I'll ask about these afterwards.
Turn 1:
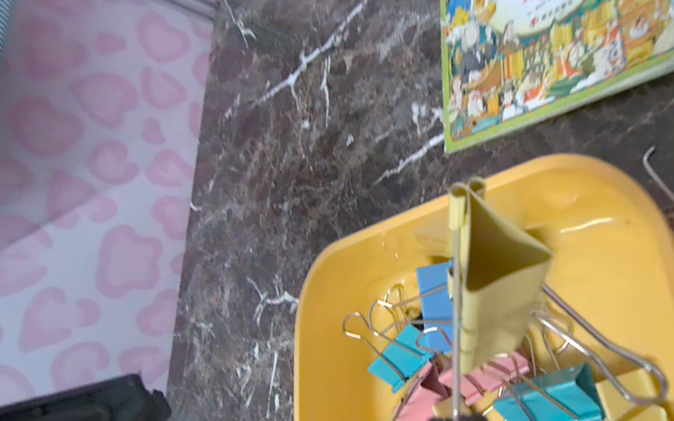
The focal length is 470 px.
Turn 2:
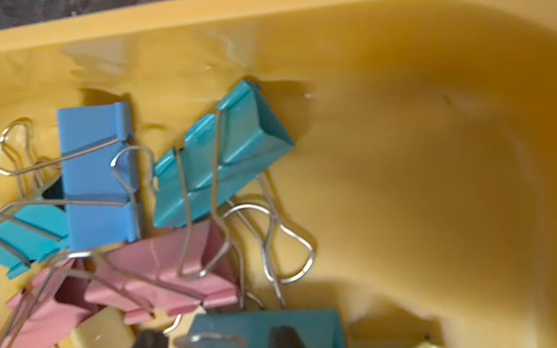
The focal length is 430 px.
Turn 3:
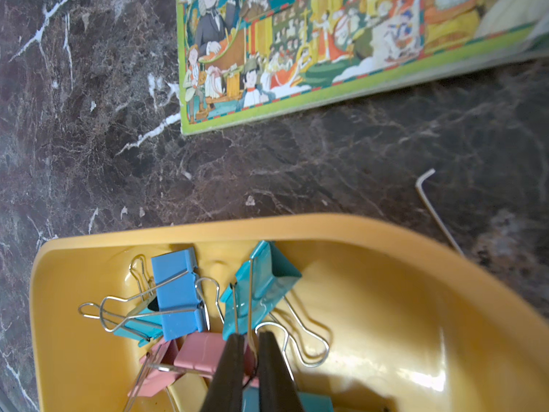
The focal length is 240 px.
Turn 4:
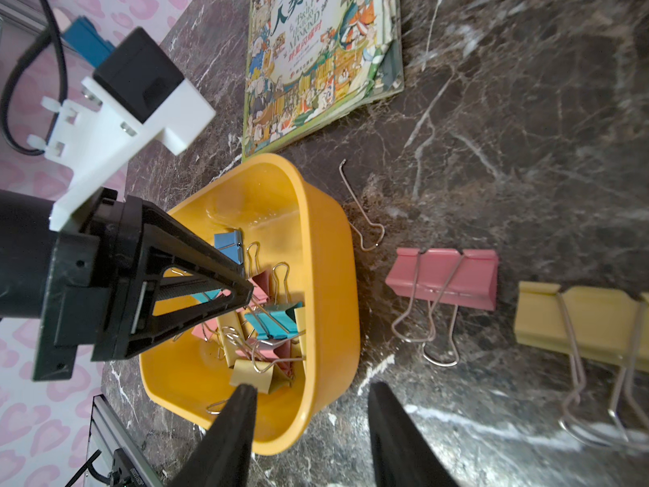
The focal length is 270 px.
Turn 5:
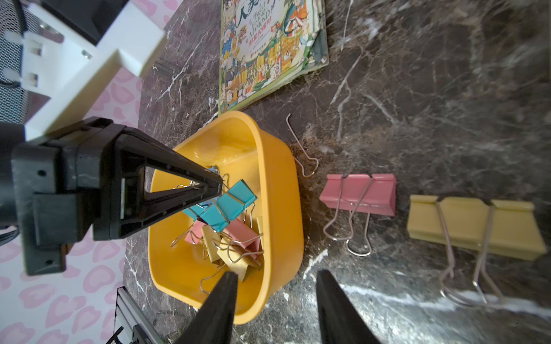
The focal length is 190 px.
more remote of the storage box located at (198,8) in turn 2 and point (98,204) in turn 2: Point (98,204) in turn 2
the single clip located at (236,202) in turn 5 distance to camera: 20 cm
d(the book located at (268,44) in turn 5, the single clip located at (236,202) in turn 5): 18 cm
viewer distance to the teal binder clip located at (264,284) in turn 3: 12 cm
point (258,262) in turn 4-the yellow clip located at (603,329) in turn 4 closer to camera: The yellow clip located at (603,329) in turn 4
